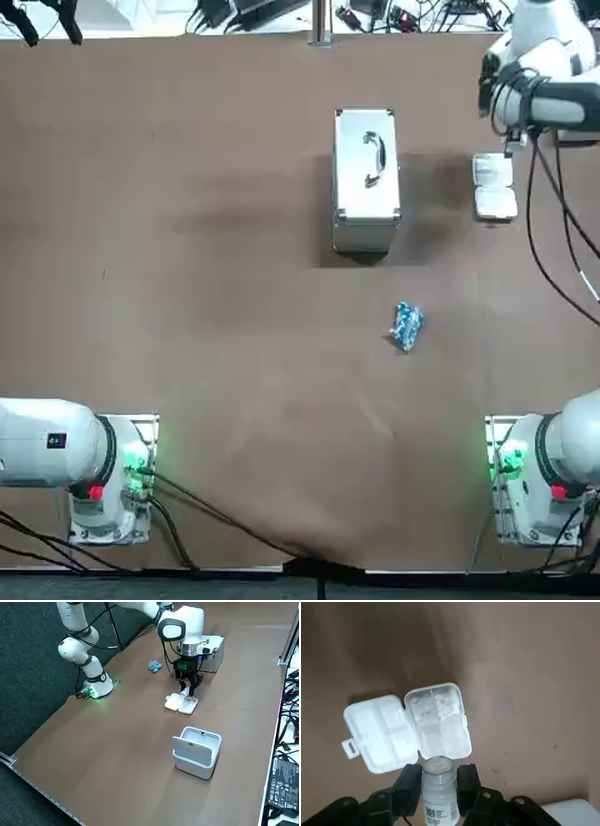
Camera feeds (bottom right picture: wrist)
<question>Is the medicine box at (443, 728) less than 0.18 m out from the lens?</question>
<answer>No</answer>
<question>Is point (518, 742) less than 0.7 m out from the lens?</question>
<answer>Yes</answer>
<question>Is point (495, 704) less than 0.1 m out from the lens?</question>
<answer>No</answer>
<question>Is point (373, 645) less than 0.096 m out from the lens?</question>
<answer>No</answer>
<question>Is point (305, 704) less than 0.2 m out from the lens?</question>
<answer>No</answer>
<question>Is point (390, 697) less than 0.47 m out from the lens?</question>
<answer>Yes</answer>
